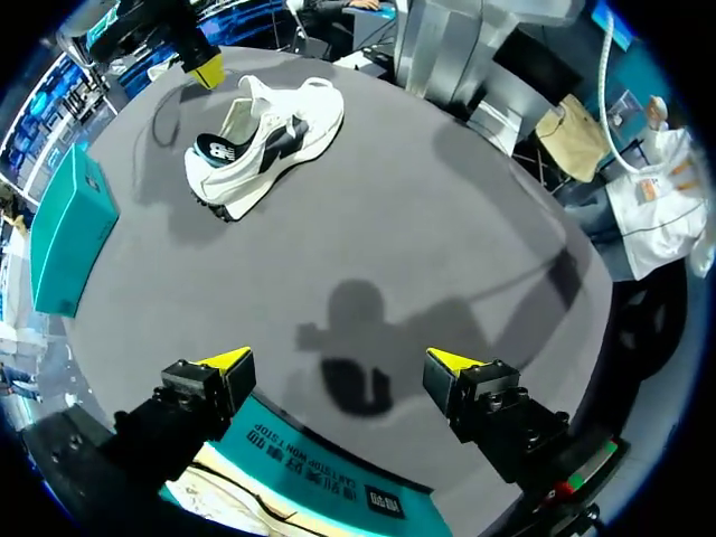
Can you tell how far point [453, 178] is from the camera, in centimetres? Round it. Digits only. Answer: 35
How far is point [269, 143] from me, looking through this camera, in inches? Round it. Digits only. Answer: 10
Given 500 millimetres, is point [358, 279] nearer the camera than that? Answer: yes
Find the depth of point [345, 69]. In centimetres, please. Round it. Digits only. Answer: 42
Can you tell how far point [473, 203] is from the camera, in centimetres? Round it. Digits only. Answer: 34
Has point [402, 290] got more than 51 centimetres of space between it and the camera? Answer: no
